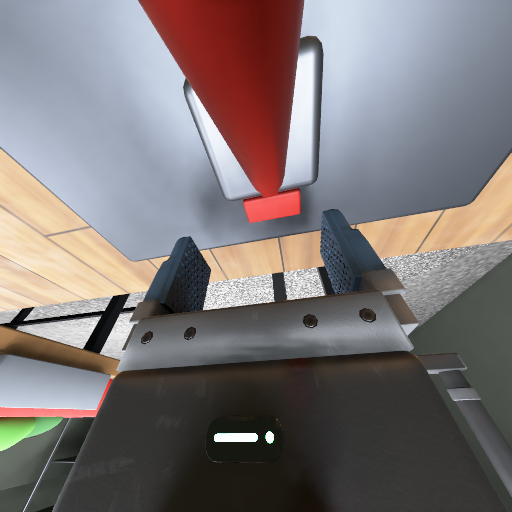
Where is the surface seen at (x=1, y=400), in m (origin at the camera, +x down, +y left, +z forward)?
(0.438, 0.772, 0.545)

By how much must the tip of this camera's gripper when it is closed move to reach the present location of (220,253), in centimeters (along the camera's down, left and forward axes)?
(0.5, 4.9, 10.9)

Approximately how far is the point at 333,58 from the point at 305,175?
0.164 ft

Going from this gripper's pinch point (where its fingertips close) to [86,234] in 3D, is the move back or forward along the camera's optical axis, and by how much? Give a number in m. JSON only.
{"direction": "forward", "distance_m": 0.081}

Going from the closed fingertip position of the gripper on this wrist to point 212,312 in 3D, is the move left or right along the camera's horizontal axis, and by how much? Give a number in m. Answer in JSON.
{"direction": "left", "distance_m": 0.019}

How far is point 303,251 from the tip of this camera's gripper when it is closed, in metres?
0.125

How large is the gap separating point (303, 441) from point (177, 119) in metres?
0.142

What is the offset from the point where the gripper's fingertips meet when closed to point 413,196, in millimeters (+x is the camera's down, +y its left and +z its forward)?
(-37, -118, 6)

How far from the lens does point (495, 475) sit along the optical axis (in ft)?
6.092

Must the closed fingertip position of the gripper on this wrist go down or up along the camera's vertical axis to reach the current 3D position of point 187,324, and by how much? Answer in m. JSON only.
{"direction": "down", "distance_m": 0.034}

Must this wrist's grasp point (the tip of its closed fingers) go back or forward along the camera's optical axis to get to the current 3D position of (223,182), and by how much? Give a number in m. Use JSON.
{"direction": "back", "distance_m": 0.027}

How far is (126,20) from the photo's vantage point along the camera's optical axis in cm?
7.4

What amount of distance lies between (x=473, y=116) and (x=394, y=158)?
3.9cm

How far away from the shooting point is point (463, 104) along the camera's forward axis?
0.316 feet

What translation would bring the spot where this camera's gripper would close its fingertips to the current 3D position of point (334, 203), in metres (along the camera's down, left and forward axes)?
(-0.033, -0.059, 0.009)

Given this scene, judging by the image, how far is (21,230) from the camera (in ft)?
0.675

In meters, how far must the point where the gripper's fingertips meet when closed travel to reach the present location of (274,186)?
0.048

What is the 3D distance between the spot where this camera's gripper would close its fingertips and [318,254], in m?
0.141

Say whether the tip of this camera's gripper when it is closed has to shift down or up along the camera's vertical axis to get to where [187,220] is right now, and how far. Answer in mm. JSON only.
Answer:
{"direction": "up", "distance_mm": 21}

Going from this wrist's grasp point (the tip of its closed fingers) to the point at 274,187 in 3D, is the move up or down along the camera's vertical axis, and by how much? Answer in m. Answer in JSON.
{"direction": "up", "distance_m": 0.028}
